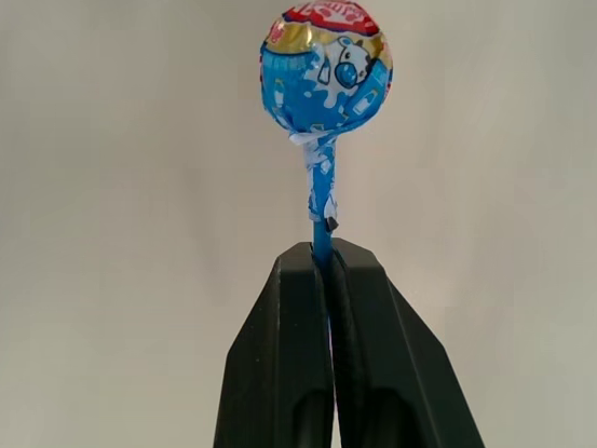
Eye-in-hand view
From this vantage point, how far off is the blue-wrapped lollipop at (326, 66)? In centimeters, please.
8.4cm.

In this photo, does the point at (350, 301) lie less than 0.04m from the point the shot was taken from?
Nope.

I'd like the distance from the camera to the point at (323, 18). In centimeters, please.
8.6cm.

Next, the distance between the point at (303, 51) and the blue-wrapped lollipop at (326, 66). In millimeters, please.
5mm.

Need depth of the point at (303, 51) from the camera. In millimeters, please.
84mm.

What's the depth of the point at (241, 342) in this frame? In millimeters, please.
68mm.

